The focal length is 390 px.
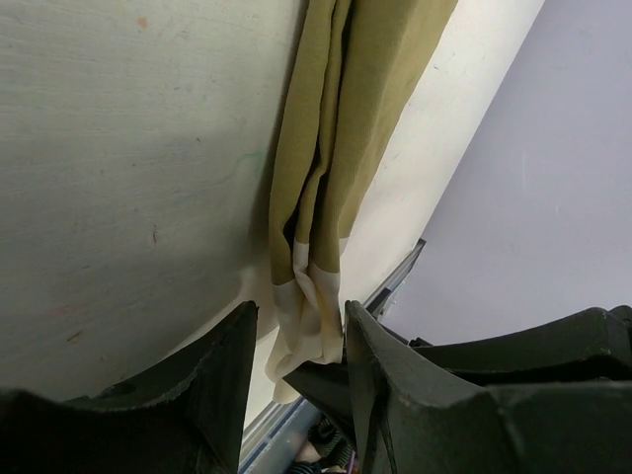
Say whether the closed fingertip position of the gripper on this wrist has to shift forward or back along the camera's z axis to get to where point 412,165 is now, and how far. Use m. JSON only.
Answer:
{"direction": "forward", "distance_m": 0.167}

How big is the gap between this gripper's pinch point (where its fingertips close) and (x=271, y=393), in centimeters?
17.8

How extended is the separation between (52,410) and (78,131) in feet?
0.16

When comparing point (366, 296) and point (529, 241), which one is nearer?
point (366, 296)

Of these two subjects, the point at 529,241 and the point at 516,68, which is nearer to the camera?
the point at 516,68

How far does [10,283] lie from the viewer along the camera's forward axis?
69 mm

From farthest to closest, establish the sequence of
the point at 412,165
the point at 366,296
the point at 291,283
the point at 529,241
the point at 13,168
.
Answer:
the point at 529,241
the point at 366,296
the point at 412,165
the point at 291,283
the point at 13,168

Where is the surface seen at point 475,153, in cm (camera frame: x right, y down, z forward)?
(26.0, -14.7, 65.0)

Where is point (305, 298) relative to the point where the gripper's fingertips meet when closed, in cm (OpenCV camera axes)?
(0.2, -0.2, 0.3)

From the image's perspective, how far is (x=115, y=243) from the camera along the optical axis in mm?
86

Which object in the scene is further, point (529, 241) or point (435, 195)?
point (529, 241)

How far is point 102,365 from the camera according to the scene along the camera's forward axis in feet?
0.34

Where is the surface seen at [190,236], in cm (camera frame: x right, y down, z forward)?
(-3.7, -0.1, 10.8)

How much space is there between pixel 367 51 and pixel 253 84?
0.04 m

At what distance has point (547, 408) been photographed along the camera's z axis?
0.03 m

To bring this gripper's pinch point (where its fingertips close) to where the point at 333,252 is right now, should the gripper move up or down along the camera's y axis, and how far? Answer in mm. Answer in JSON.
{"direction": "up", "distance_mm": 20}

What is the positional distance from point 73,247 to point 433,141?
316 mm

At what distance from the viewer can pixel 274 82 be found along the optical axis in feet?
0.34

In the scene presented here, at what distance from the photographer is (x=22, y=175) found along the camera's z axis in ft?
0.20

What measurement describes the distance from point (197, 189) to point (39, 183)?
3.9 centimetres

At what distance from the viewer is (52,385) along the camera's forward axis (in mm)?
91

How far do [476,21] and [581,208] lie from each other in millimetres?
471

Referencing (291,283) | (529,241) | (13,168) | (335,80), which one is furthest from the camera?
(529,241)

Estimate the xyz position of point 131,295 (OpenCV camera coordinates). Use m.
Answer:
(-0.050, 0.014, 0.100)

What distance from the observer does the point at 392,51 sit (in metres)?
0.11

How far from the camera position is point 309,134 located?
4.65 inches

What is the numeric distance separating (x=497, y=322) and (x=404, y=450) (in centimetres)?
73.9
